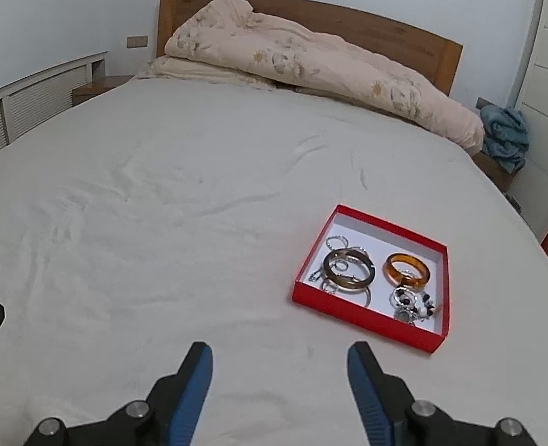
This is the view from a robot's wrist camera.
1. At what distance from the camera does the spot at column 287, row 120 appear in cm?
about 102.3 cm
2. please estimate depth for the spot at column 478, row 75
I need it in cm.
about 152.2 cm
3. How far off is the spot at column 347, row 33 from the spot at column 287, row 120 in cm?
about 100.1 cm
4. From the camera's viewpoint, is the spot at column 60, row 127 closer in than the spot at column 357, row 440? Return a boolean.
false
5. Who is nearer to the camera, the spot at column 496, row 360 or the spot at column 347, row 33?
the spot at column 496, row 360
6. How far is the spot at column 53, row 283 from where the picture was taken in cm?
about 35.2 cm
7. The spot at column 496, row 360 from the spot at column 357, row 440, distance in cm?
about 25.9 cm
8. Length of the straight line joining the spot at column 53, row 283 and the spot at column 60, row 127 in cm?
about 77.1 cm
